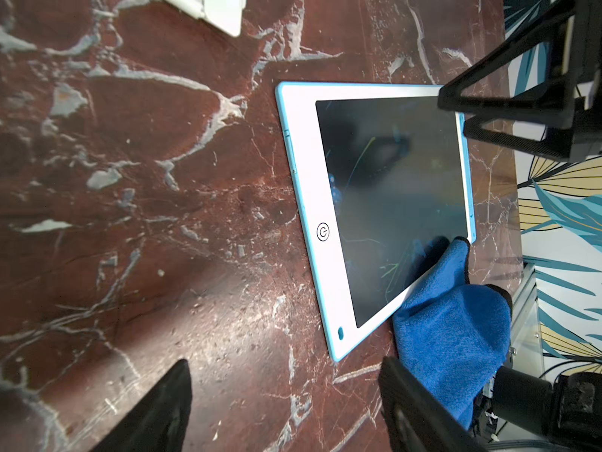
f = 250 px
(1) What's the z-distance of point (194,379) from the camera?
(A) 133 millimetres
(B) 191 millimetres
(C) 92 millimetres
Solution: A
(2) Point (488,25) from point (194,379), distance?
(A) 564 millimetres
(B) 1038 millimetres
(C) 307 millimetres
(D) 1910 millimetres
Solution: A
(3) How far off is point (333,141) from whoever took this picture?
(A) 123 millimetres
(B) 193 millimetres
Solution: B
